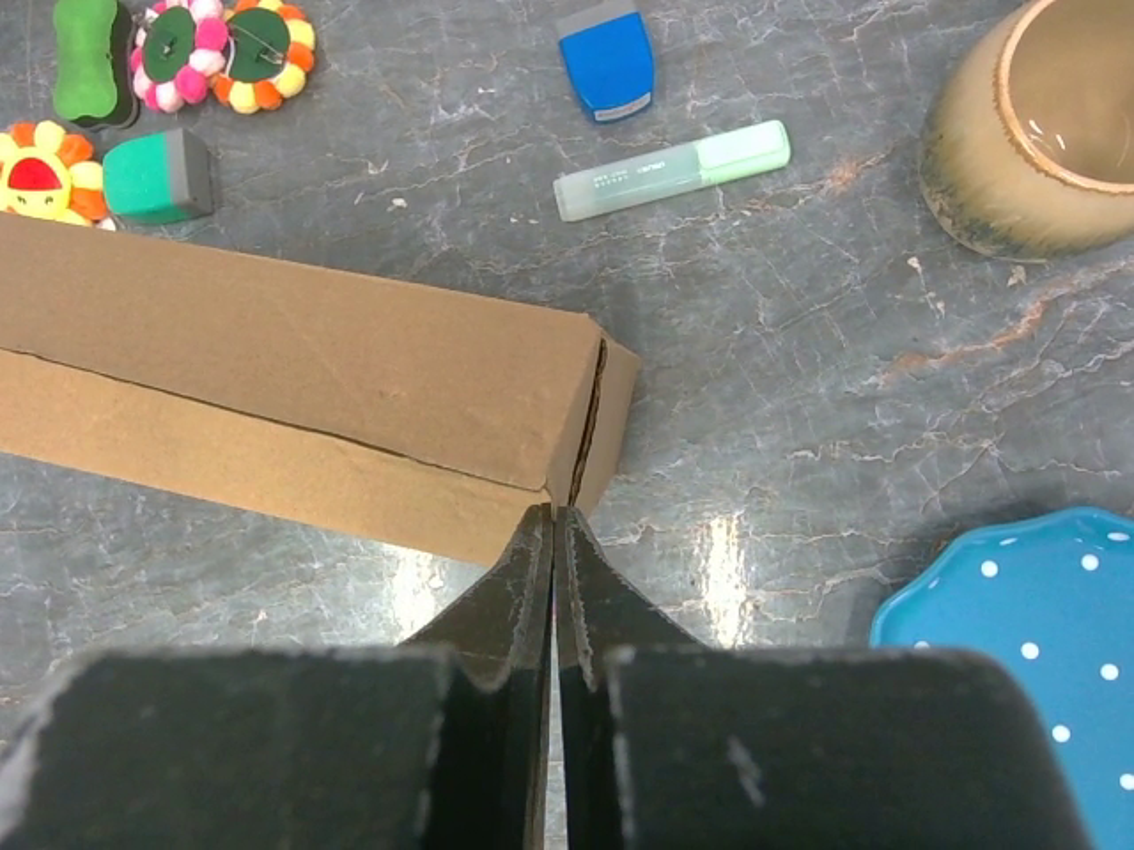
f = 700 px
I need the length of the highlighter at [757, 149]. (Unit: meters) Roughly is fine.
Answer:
Around 0.12 meters long.
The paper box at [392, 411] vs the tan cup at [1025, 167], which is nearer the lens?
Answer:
Going with the paper box.
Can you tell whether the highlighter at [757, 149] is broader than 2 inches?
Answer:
Nope.
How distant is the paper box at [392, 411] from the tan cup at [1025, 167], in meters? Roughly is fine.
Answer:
Straight line: 0.25 meters.
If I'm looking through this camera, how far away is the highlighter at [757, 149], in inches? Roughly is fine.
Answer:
It's 13 inches away.
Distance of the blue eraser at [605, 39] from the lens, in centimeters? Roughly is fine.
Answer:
It's about 34 centimeters away.
